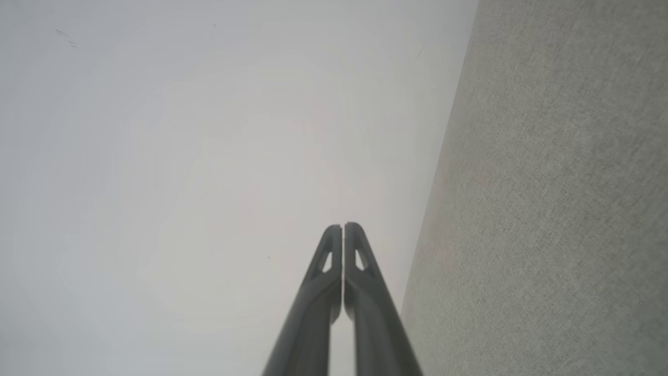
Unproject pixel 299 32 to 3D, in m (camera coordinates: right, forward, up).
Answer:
(-0.055, 0.470, 0.254)

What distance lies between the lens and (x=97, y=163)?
1.797 feet

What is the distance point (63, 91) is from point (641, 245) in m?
0.727

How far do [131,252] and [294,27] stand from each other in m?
0.575

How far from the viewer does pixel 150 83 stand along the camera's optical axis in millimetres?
490

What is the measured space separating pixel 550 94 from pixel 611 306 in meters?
0.130

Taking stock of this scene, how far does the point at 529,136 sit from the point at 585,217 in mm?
71

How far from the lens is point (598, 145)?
0.491 feet

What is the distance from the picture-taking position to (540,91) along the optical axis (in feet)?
0.644

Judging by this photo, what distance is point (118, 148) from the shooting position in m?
0.538

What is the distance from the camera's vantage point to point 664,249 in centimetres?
11.8

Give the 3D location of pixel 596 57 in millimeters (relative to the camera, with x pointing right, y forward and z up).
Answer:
(143, 150, 71)

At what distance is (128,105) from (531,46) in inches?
23.03

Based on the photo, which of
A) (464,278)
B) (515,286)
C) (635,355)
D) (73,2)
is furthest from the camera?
(73,2)

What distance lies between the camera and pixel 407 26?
1.560ft

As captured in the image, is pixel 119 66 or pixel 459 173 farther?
pixel 119 66

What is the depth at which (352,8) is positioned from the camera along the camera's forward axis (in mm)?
460

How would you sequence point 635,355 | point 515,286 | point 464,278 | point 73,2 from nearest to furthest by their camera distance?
point 635,355
point 515,286
point 464,278
point 73,2

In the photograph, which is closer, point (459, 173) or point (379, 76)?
point (459, 173)

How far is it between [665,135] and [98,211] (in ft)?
2.571

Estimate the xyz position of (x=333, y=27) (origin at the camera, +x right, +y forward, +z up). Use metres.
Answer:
(0.000, 0.470, 0.263)

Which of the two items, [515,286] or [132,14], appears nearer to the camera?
[515,286]

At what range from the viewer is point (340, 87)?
511 millimetres
